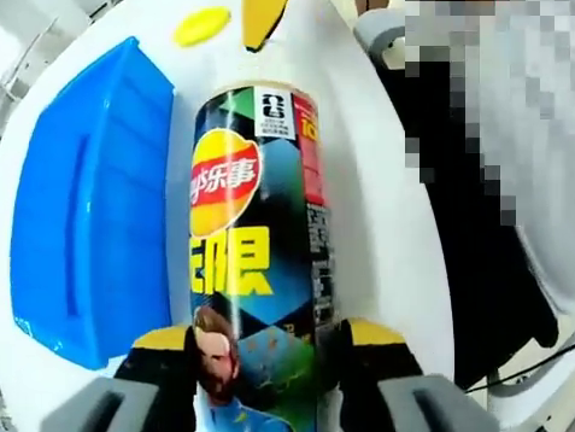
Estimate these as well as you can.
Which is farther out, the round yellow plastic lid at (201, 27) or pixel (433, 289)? It's the round yellow plastic lid at (201, 27).
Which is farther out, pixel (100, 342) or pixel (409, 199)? It's pixel (409, 199).
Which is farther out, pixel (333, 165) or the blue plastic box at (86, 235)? It's pixel (333, 165).
